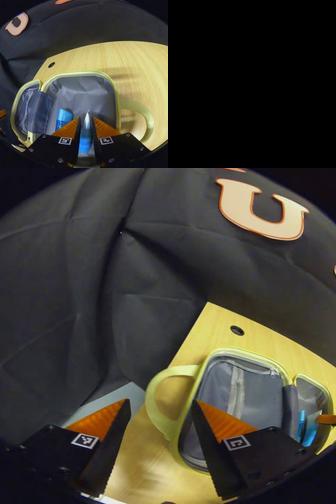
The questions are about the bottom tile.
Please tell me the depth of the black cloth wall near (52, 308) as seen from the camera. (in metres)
About 0.404 metres.
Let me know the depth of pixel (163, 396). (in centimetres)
About 26.0 centimetres.
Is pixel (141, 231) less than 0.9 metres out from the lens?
Yes.
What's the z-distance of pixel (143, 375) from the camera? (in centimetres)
About 101.0 centimetres.
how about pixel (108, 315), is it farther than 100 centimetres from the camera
No.
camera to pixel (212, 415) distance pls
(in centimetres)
About 10.8 centimetres.
